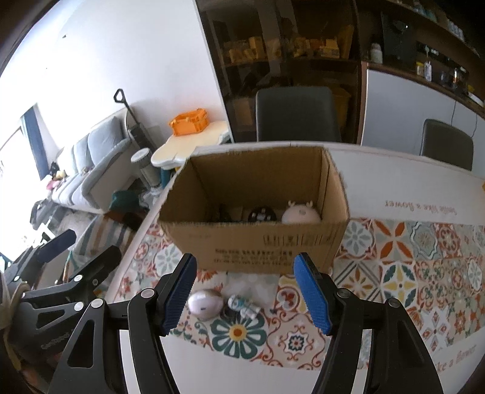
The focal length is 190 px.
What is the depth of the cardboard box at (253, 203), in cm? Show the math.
True span: about 19.7 cm
Edge pixels: (253, 150), (253, 272)
Span in pixels = 272 - 150 = 122 px
Distance from the camera = focal length * true span / span in pixels = 190 * 19.7 / 122 = 30.7 cm
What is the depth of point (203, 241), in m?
0.236
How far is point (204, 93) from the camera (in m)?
1.329
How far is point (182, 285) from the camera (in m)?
0.090
